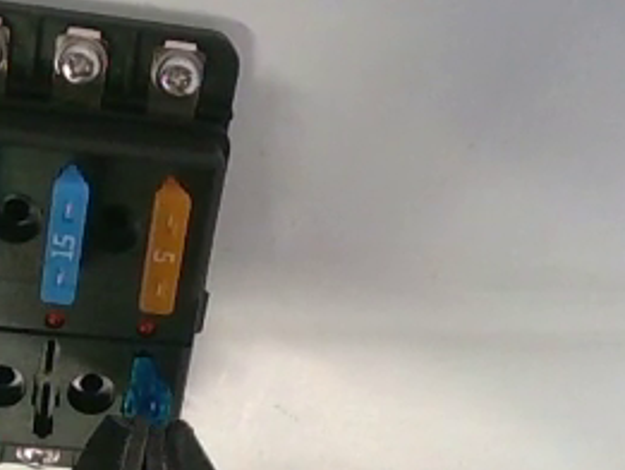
The camera is separated from point 293,260 by 0.177 m.
The estimated depth of point 214,104 from the camera is 0.156 m.
The image puts point 444,75 at a depth of 0.169 m.
The depth of point 602,111 is 0.177 m.
The distance of point 362,322 from point 602,111 is about 0.056 m.
Relative to the camera, point 396,305 sits at a depth of 0.185 m.
In the real scene, point 293,260 and point 214,104 are separated by 0.035 m, point to point.
